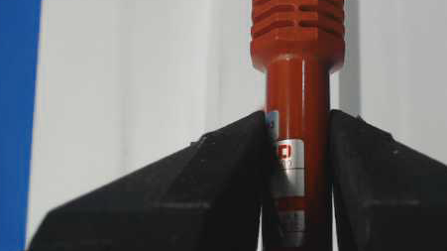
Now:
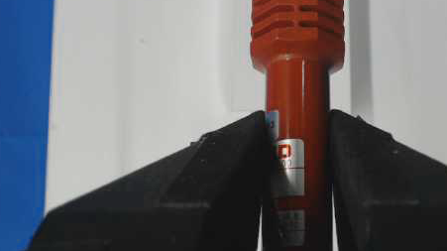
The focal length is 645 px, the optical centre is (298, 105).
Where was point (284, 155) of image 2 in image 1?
moved
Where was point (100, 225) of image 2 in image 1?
on the gripper
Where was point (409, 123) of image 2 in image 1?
hidden
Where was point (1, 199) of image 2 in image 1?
out of view
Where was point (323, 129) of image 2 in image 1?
on the gripper
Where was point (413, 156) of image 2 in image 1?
on the gripper
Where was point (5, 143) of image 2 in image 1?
out of view
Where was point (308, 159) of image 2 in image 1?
moved
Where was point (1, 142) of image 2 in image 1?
out of view
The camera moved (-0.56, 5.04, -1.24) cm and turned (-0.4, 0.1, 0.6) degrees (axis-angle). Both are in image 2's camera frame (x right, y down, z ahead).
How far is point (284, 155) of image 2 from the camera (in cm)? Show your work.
In image 1: it moved, so can't triangulate
Depth by eye ≈ 14.9 cm
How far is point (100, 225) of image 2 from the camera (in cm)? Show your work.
In image 1: it moves with the camera, so can't triangulate
Depth by eye ≈ 8.0 cm
